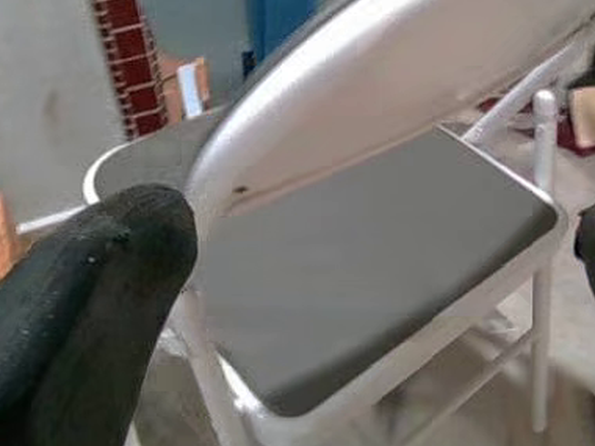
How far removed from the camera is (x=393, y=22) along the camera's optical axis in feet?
0.778

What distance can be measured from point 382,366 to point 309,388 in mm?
63

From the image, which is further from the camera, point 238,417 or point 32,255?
point 238,417

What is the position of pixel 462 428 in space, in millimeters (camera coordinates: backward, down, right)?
(-896, 288, 234)

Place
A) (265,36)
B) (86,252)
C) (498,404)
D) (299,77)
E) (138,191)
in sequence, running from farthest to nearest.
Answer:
(498,404), (265,36), (299,77), (138,191), (86,252)

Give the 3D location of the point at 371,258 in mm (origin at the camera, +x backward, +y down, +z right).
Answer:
(-577, 32, 69)

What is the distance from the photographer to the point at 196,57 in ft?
2.476

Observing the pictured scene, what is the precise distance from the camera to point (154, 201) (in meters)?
0.091

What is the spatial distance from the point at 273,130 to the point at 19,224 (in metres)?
0.914

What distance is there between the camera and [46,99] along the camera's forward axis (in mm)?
958

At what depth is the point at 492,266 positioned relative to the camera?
57.2 centimetres

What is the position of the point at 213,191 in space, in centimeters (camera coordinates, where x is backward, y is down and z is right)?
(-28.8, -1.4, -3.7)

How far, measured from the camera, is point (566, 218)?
62.6 cm

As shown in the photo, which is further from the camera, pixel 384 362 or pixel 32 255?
pixel 384 362

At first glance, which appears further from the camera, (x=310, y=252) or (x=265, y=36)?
(x=265, y=36)

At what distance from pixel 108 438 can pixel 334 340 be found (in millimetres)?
450

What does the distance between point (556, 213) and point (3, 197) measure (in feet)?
2.547

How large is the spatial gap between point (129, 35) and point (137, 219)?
92.1 centimetres

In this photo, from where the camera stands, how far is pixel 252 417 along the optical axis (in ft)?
1.597

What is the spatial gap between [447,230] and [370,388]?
0.178 m

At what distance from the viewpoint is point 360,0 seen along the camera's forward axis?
23.6cm

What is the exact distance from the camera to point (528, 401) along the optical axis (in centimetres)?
91.7

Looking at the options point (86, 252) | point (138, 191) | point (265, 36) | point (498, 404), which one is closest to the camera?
point (86, 252)
